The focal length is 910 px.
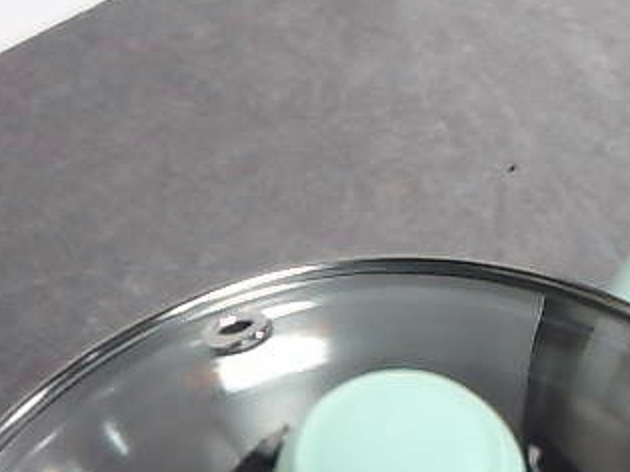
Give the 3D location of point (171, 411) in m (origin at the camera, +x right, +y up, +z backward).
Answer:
(-0.028, -0.034, -0.178)

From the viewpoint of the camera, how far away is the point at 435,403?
115mm

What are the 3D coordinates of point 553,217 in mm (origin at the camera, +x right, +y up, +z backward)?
(113, 9, -422)

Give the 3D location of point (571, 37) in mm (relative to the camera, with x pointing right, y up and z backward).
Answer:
(156, 122, -545)

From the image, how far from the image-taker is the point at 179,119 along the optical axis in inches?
19.24

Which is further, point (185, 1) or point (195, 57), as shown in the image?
point (185, 1)

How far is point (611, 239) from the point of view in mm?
410

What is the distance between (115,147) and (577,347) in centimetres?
33.6

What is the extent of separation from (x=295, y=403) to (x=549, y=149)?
1.038ft

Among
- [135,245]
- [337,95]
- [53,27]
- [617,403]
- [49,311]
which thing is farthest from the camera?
[53,27]

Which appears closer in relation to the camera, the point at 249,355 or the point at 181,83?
the point at 249,355

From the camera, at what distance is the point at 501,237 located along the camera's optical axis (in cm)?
41.3

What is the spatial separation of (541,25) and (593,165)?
14.1 centimetres

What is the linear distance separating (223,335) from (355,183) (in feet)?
0.87

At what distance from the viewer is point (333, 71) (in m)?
0.52

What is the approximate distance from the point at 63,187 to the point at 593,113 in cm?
27.7

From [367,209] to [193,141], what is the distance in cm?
10.3

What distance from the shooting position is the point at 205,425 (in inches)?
7.02

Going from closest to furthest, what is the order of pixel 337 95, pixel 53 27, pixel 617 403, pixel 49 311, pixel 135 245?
pixel 617 403
pixel 49 311
pixel 135 245
pixel 337 95
pixel 53 27

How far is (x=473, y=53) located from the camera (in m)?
0.53

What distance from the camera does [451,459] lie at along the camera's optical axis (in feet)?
0.36

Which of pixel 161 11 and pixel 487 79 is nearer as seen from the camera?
pixel 487 79

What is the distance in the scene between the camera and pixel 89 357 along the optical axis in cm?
18.0
